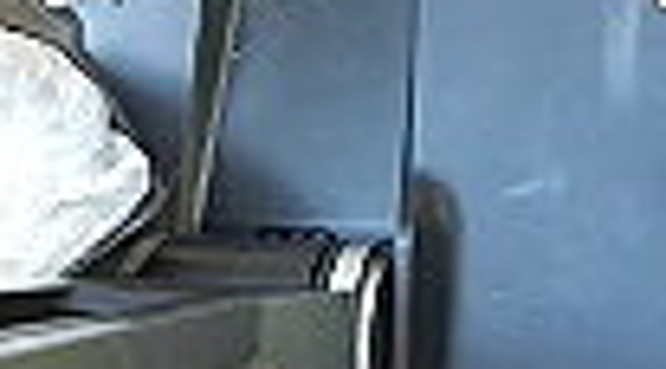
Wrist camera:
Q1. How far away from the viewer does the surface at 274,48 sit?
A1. ~51.5 cm

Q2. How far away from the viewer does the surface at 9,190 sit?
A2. ~27.1 cm

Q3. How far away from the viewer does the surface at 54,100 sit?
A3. ~28.9 cm

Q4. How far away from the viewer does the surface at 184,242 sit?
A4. ~40.3 cm

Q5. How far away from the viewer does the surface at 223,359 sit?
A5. ~23.9 cm

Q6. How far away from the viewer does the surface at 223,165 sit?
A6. ~51.0 cm

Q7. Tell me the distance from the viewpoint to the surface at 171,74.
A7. ~51.8 cm

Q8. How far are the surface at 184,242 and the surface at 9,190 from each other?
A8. ~14.6 cm

